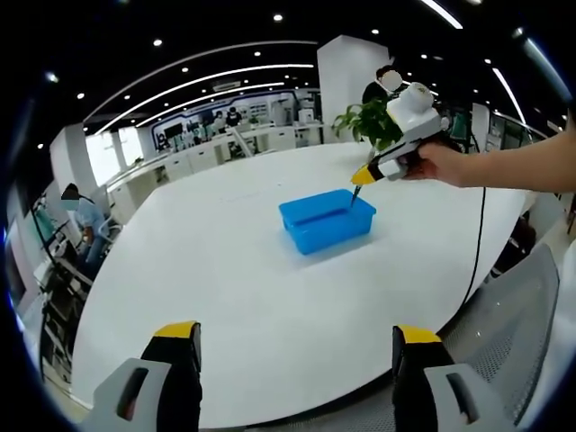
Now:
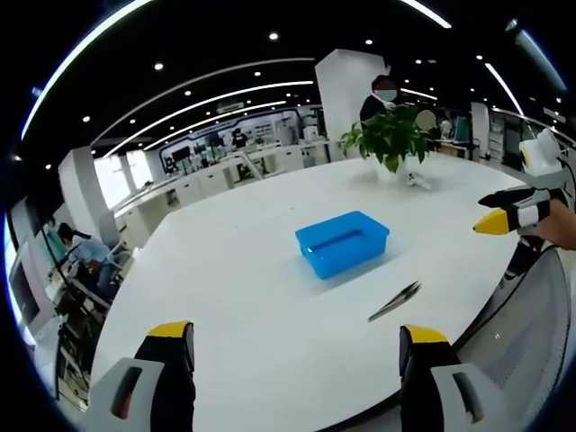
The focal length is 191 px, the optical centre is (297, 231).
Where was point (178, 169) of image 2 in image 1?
[169, 146]
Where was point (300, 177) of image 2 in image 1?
[290, 156]
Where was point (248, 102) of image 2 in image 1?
[246, 81]
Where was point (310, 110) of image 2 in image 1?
[307, 93]
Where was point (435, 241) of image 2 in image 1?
[423, 227]
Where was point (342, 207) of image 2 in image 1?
[330, 186]
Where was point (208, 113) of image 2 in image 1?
[204, 91]
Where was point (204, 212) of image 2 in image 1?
[192, 187]
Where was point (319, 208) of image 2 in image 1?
[306, 186]
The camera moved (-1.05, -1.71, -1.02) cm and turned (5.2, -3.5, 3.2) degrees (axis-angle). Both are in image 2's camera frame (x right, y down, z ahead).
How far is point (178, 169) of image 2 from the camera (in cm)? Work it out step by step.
Same point in image 1: (169, 146)
Lens distortion: too large to triangulate
Depth by eye: about 437.0 cm
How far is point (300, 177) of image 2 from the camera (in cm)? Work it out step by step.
Same point in image 1: (290, 156)
Lens distortion: small
Corrected for the turn = (290, 156) rotated by (-5.2, 3.5, -3.2) degrees = (298, 176)
Disparity in x = 298 - 300 = -2 px, too small to triangulate
Depth by eye: about 99.6 cm
